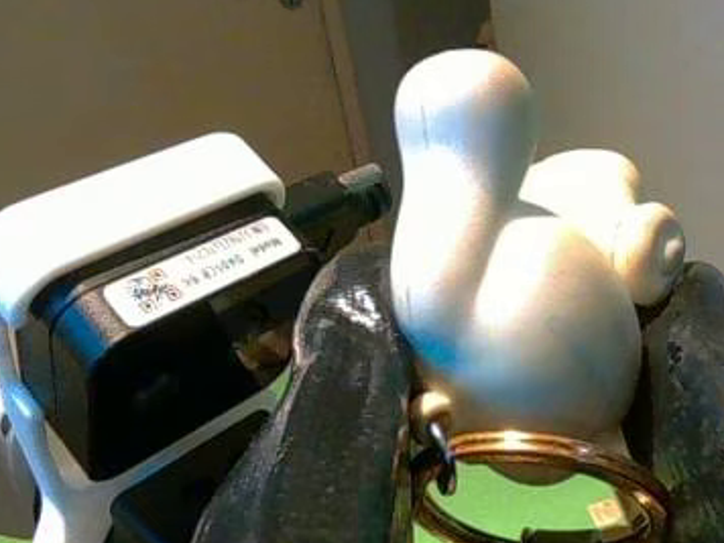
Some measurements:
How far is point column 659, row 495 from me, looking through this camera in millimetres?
73
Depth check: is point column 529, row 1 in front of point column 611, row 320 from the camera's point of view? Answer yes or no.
No.
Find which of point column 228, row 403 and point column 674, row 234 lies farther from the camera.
point column 228, row 403
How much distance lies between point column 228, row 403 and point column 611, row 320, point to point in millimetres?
89
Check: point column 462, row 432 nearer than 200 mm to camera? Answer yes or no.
Yes.
